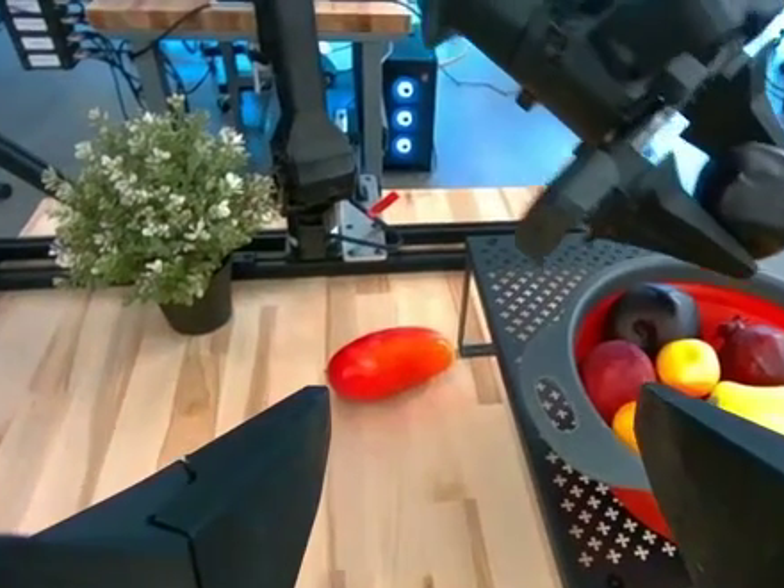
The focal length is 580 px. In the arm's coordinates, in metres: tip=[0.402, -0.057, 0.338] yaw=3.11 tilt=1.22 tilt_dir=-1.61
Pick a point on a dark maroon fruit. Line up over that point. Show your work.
Dark maroon fruit: pixel (759, 193)
Going straight down, the gripper lands: below the image
Gap right in the image ≈ 0.137 m
Gap up in the image ≈ 0.167 m
Image right, in the arm's axes = (cos(yaw), sin(yaw)) = (cos(3.11), sin(3.11)) = (-1.000, 0.032)
Image up, in the arm's axes = (-sin(yaw), cos(yaw)) = (-0.032, -1.000)
Move = gap right × image right + gap up × image up = 0.137 × (-1.000, 0.032) + 0.167 × (-0.032, -1.000) = (-0.142, -0.163) m
Goal = tip + move = (0.402, -0.057) + (-0.142, -0.163) = (0.260, -0.220) m
Distance to move = √((-0.142)² + (-0.163)²) = 0.216 m
Lined up to begin with (within 0.02 m)? 0.216 ≥ 0.02, so no
